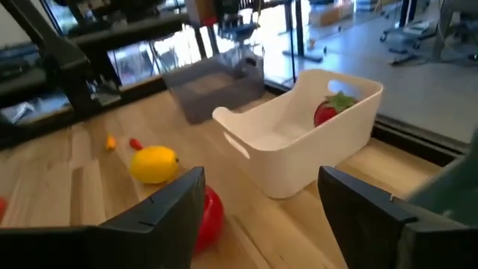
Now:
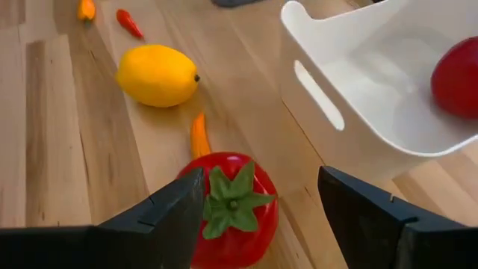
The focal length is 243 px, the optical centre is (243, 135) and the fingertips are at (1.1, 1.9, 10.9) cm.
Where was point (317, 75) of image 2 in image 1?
[230, 134]
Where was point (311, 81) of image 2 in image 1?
[232, 140]
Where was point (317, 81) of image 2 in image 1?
[233, 138]
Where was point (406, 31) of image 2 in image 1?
[302, 110]
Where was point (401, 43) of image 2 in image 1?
[302, 117]
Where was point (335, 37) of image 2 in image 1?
[255, 121]
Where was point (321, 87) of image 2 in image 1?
[233, 138]
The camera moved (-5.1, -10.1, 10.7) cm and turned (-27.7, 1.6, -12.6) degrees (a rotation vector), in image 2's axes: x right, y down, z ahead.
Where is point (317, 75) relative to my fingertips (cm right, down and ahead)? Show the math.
Same point in image 1: (230, 134)
Lens distortion: small
With the camera's turn undone = (230, 134) rotated by (27.7, -1.6, 12.6) degrees = (236, 3)
Parallax in x = 236 - 317 = -81 px
Pixels from centre = 236 - 243 = -7 px
Depth = (focal length × move right - pixels from centre × move ahead) / parallax = (243 × (-5.1) - (-7) × 10.7) / (-81) = (-1239.3 - (-74.9)) / (-81) = -1164.4 / (-81) = 14.4 cm
Right of the camera = (x - centre x) × depth / focal length = (317 - 243) × 14.4 / 243 = 4.4 cm
Down from the camera = (y - centre y) × depth / focal length = (75 - 135) × 14.4 / 243 = -3.6 cm
Offset = (right, down, depth) - fingertips = (4.4, -3.6, 14.4) - (1.1, 1.9, 10.9) = (3.3, -5.5, 3.5) cm
Is that point where the fingertips would close? no
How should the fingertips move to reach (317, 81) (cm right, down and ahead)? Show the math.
Same point in image 1: (233, 138)
Lens distortion: small
With the camera's turn undone = (233, 138) rotated by (27.7, -1.6, 12.6) degrees = (238, 9)
Parallax in x = 238 - 317 = -79 px
Pixels from centre = 238 - 243 = -5 px
Depth = (focal length × move right - pixels from centre × move ahead) / parallax = (243 × (-5.1) - (-5) × 10.7) / (-79) = (-1239.3 - (-53.5)) / (-79) = -1185.8 / (-79) = 15.0 cm
Right of the camera = (x - centre x) × depth / focal length = (317 - 243) × 15.0 / 243 = 4.6 cm
Down from the camera = (y - centre y) × depth / focal length = (81 - 135) × 15.0 / 243 = -3.3 cm
Offset = (right, down, depth) - fingertips = (4.6, -3.3, 15.0) - (1.1, 1.9, 10.9) = (3.5, -5.2, 4.1) cm
Is that point where the fingertips would close? no
